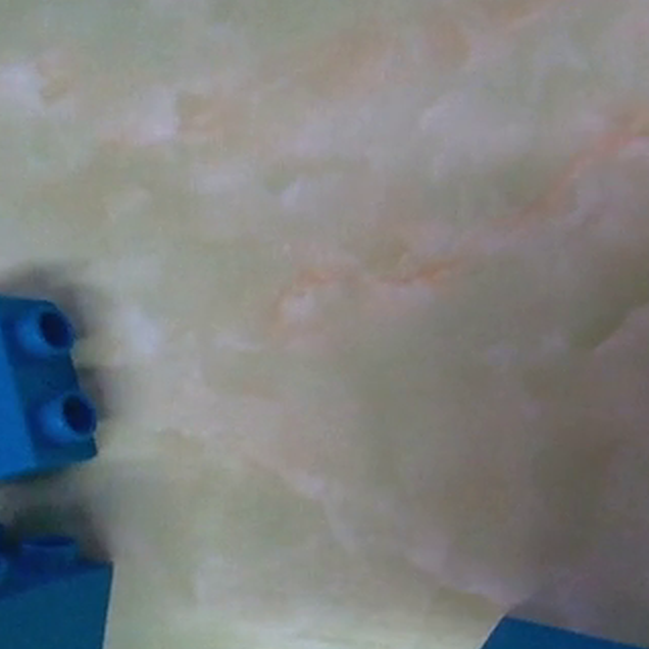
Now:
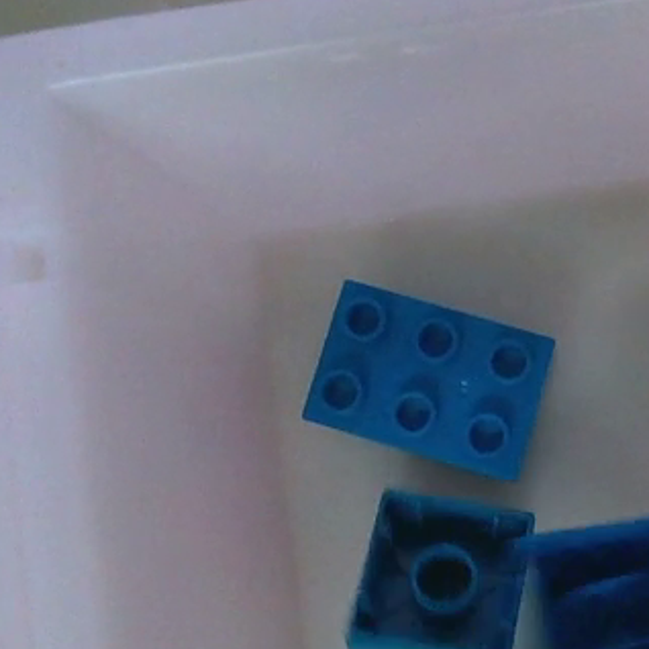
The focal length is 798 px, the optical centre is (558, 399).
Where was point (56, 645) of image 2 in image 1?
out of view
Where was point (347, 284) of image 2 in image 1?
out of view
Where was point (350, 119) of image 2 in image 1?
out of view
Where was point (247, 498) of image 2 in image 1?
out of view
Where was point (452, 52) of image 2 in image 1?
out of view
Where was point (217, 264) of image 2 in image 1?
out of view
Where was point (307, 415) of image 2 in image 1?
out of view
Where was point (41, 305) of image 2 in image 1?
out of view
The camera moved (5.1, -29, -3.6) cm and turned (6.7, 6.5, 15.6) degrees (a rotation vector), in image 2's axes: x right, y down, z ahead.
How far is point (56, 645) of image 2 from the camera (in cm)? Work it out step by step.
Same point in image 1: out of view, so can't triangulate
Estimated depth ≈ 11.2 cm
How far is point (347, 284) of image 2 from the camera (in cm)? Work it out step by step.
Same point in image 1: out of view, so can't triangulate
Estimated depth ≈ 17.1 cm
